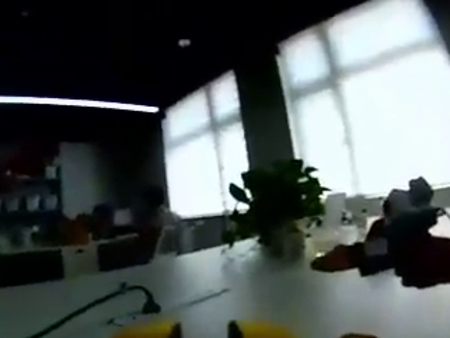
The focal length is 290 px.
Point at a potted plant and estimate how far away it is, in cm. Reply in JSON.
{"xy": [278, 197], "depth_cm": 106.4}
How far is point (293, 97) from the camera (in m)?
2.814
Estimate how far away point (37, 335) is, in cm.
38.2
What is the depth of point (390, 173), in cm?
212.8
